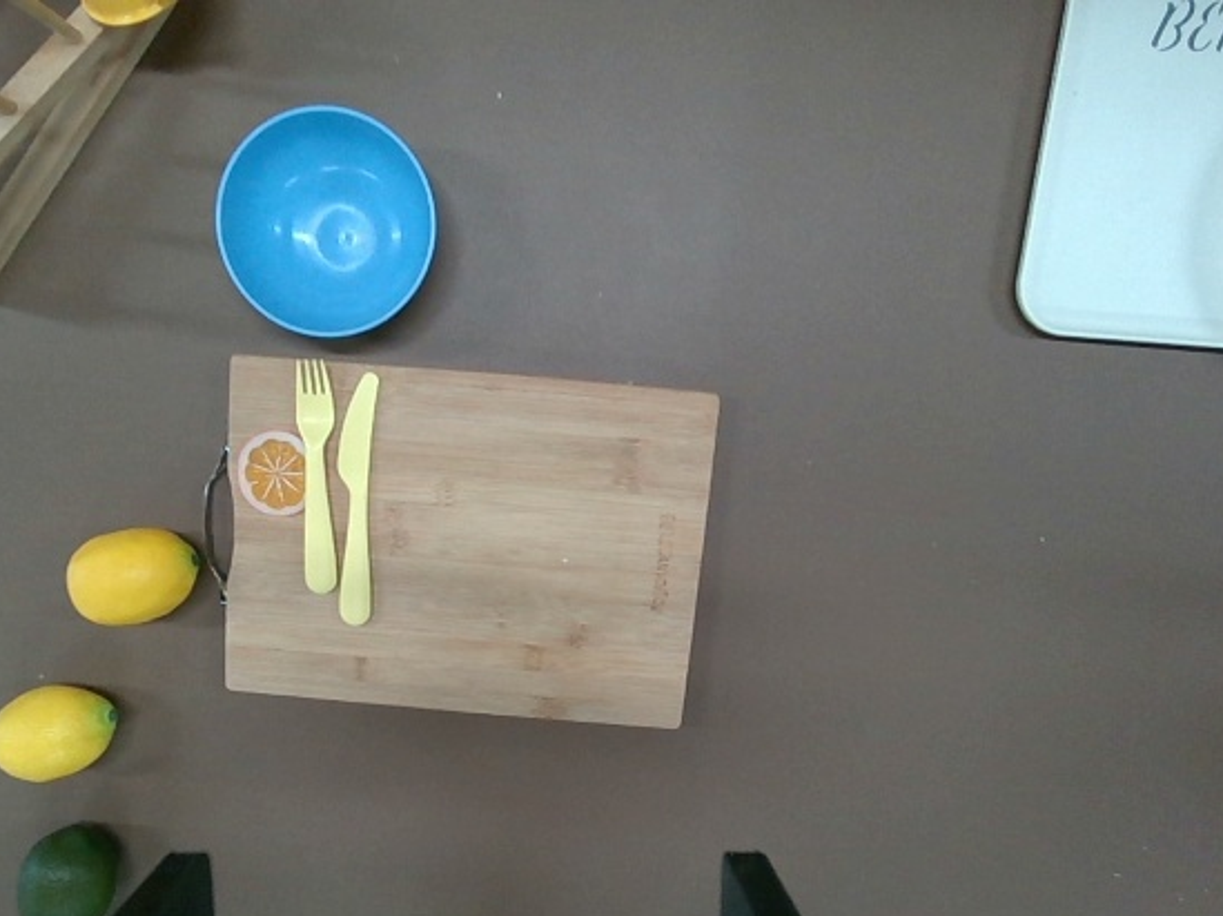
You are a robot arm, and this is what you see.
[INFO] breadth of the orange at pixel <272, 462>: 4.5 centimeters.
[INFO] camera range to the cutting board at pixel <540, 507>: 59.0 centimeters.
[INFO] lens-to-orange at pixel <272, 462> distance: 58.5 centimeters.
